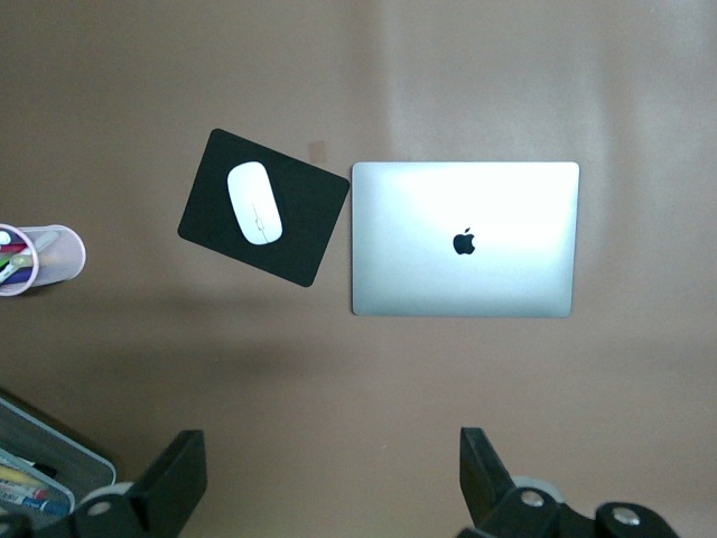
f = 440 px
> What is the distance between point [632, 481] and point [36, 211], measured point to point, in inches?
Roughly 38 inches.
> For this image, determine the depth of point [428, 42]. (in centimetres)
57 centimetres, roughly.
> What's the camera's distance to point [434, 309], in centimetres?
Its depth is about 61 centimetres.
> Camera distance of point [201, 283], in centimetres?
I'd estimate 63 centimetres.
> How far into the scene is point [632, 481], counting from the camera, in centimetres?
Around 63 centimetres.
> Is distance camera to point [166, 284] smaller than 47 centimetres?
No
